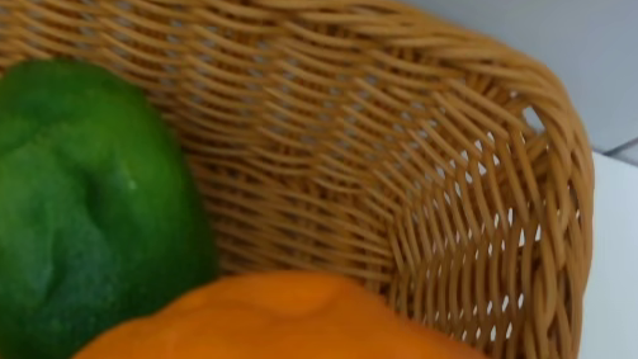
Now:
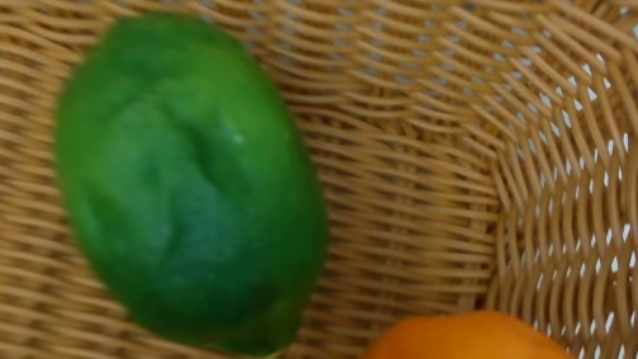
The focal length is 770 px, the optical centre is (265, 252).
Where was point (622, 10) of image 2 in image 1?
[511, 94]
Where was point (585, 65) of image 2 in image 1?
[476, 141]
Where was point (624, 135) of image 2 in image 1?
[509, 210]
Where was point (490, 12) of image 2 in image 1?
[390, 85]
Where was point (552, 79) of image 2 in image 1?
[446, 152]
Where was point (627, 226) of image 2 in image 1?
[506, 298]
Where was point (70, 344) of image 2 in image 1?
out of view
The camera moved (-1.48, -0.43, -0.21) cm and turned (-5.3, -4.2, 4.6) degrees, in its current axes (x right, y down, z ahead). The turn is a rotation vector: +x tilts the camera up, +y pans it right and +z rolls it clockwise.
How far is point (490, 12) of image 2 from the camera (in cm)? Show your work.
Same point in image 1: (390, 85)
Lens distortion: small
With the camera's turn undone = (390, 85) rotated by (5.3, 4.2, -4.6) degrees = (435, -7)
Shift in x = 435 - 490 = -55 px
Pixels from centre = 435 - 265 = 170 px
Depth = (focal length × move right - pixels from centre × move ahead) / shift = (770 × (-1.48) - 170 × (-0.21)) / (-55) = (-1139.6 - (-35.7)) / (-55) = -1103.9 / (-55) = 20.1 cm
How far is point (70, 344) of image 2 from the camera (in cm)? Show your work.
Same point in image 1: out of view, so can't triangulate
Estimated depth ≈ 23.3 cm
